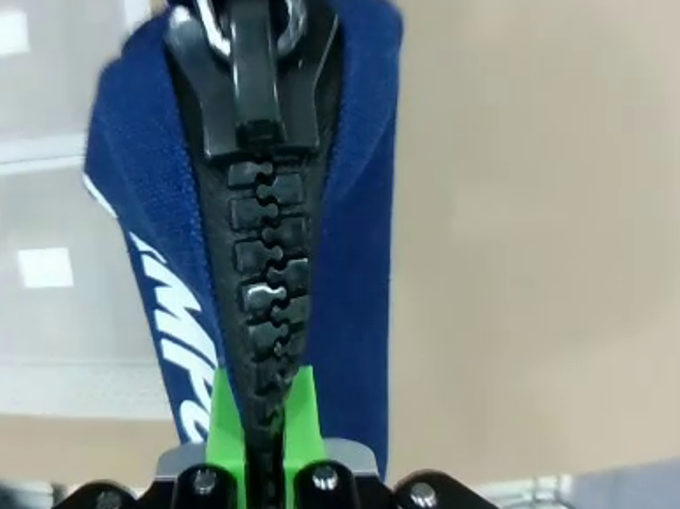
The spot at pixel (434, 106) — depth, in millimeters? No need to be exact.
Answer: 473 millimeters
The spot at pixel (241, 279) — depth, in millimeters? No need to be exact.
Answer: 110 millimeters
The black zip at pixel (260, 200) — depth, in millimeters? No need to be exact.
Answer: 107 millimeters
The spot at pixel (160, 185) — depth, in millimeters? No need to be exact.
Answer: 114 millimeters
